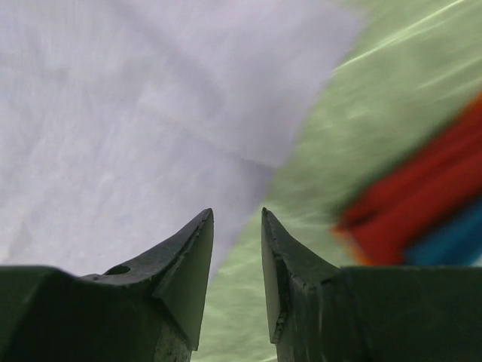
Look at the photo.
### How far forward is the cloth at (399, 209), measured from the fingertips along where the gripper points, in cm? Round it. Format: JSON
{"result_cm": 3}

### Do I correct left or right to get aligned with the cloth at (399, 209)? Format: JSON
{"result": "right"}

